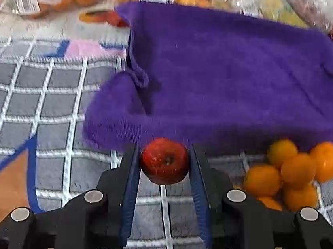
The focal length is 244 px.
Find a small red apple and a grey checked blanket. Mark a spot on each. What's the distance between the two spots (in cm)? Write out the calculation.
Small red apple: pixel (164, 160), depth ≈ 10.9 cm
Grey checked blanket: pixel (10, 90), depth ≈ 23.7 cm
Offset in the image plane ≈ 17.7 cm
Depth offset = 23.7 - 10.9 = 12.8 cm
Straight-line distance = √(offset in the image plane² + depth offset²) = √(17.7² + 12.8²) = 21.8 cm
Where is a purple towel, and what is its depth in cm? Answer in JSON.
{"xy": [230, 74], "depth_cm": 30.2}
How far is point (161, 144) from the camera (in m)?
0.12
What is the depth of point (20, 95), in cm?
23.7
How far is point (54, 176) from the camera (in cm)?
18.4
